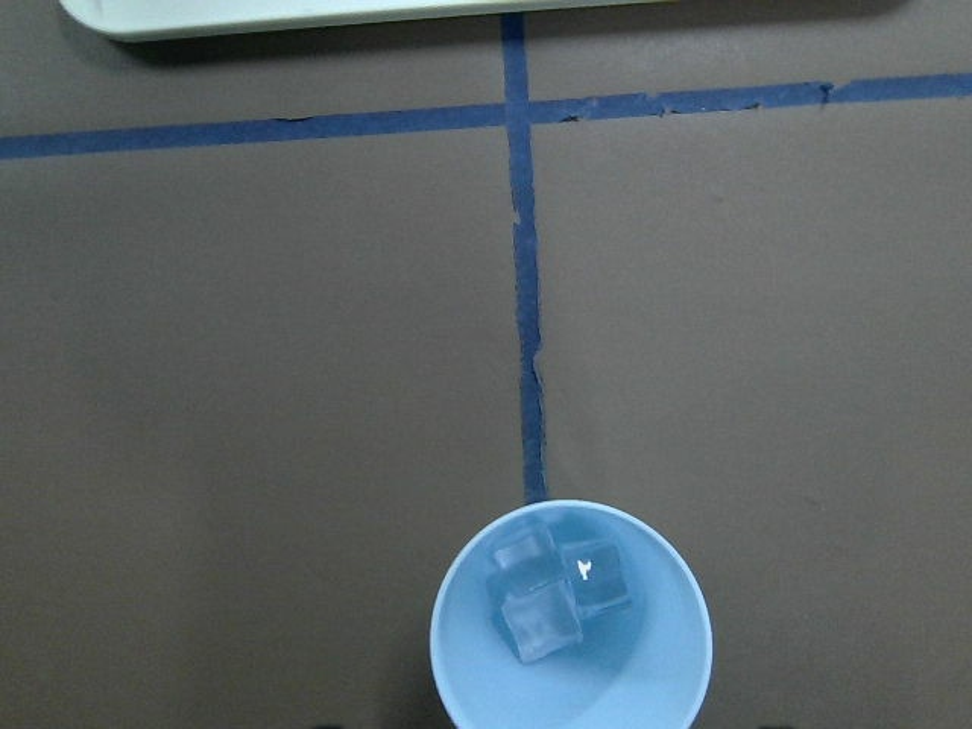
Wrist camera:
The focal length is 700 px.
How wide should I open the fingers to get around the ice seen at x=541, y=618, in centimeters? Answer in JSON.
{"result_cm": 2.5}
